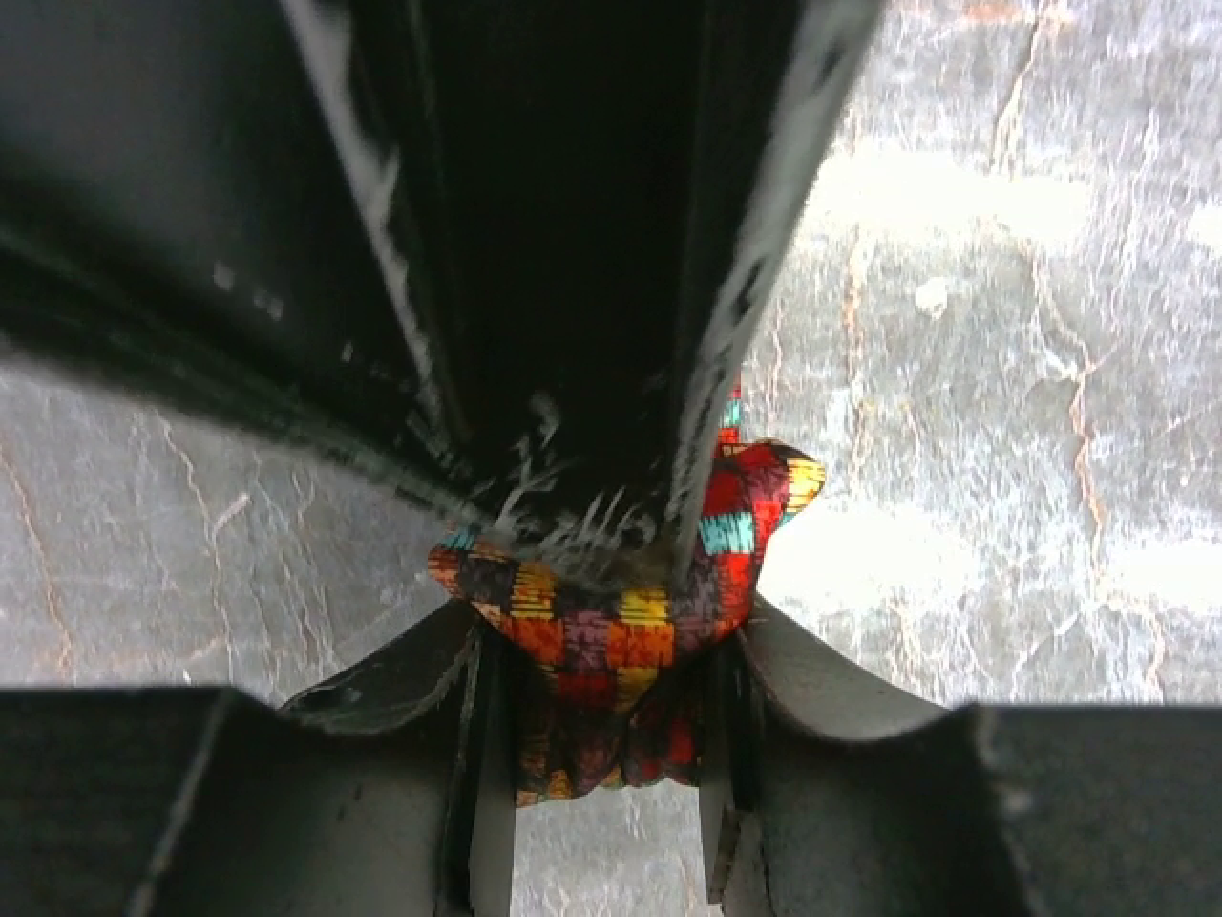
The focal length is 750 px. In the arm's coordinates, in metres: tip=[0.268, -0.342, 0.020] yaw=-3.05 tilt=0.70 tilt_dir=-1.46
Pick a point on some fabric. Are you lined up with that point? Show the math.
Fabric: pixel (608, 711)
Where the gripper would land if lowered vertically: (613, 555)
Offset right in the image ≈ 0.000 m
Offset up in the image ≈ -0.007 m
Image right, in the arm's axes = (cos(yaw), sin(yaw)) = (cos(-3.05), sin(-3.05)) = (-0.996, -0.091)
Image up, in the arm's axes = (-sin(yaw), cos(yaw)) = (0.091, -0.996)
Move = offset right · image right + offset up · image up = 0.000 · (-0.996, -0.091) + (-0.007) · (0.091, -0.996) = (-0.001, 0.007) m
New position = tip + move = (0.268, -0.342) + (-0.001, 0.007) = (0.267, -0.335) m
Length of the move = √((-0.001)² + 0.007²) = 0.007 m
Lined up (within 0.02 m)? 0.007 < 0.02, so yes
